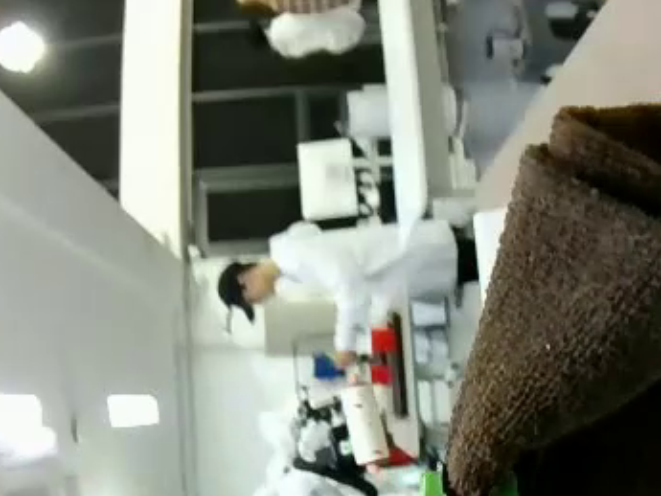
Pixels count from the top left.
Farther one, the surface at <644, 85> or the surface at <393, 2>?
The surface at <393, 2>.
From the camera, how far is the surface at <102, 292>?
About 431 cm.
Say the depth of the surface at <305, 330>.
About 595 cm.
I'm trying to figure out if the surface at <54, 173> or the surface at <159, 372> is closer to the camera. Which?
The surface at <54, 173>.
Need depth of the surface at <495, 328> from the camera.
About 13 cm.
